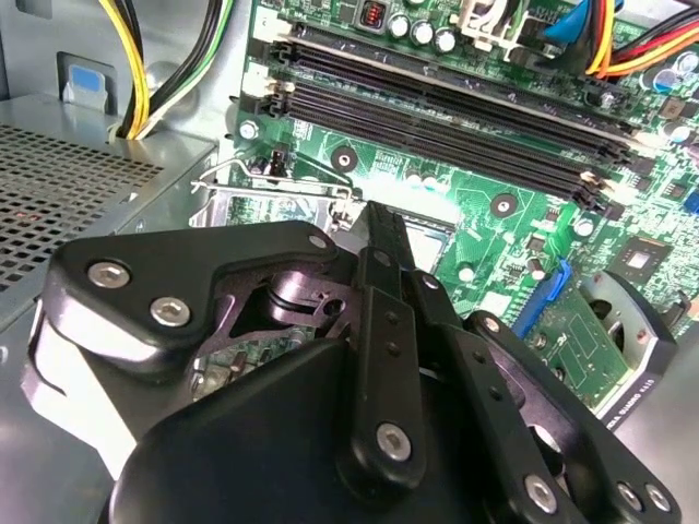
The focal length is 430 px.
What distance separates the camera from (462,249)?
0.210 m

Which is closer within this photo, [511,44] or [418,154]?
[511,44]

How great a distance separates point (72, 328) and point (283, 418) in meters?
0.036

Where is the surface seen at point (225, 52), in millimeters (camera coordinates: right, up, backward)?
(-52, 87, -180)

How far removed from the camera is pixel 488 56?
0.539ft

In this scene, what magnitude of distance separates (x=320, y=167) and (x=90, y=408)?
14.5 centimetres

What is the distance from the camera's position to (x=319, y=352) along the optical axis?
0.084 m

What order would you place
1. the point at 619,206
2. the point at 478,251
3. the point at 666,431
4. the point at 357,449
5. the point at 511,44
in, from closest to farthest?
the point at 357,449 → the point at 511,44 → the point at 619,206 → the point at 478,251 → the point at 666,431

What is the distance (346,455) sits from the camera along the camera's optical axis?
61 millimetres

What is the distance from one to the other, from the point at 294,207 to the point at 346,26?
8.1cm

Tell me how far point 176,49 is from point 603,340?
209mm

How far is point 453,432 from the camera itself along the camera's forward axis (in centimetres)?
8.0

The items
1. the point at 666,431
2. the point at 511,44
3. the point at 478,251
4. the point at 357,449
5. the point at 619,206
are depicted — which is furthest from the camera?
the point at 666,431

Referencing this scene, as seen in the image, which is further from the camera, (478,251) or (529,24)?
(478,251)

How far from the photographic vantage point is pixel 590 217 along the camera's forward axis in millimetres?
195

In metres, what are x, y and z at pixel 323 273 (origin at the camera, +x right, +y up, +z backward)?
(-0.006, -0.004, -0.113)

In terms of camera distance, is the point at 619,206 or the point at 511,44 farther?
the point at 619,206

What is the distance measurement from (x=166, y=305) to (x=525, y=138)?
0.163 meters

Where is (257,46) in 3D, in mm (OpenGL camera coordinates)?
(-33, 76, -153)

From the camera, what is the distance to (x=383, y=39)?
0.164 metres

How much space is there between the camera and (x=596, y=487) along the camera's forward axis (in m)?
0.082

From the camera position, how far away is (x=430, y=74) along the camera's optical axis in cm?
14.7

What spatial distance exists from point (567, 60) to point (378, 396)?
0.400ft
